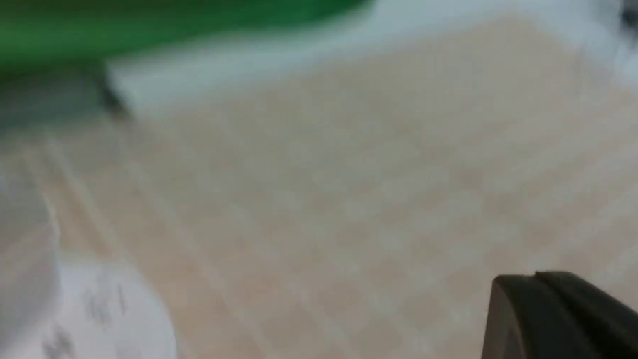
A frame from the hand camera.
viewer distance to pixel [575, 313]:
10.3 cm
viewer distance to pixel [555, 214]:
56.3 cm
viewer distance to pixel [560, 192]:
59.0 cm
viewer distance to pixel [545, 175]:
60.6 cm
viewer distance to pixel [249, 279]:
44.9 cm
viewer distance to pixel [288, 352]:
41.0 cm
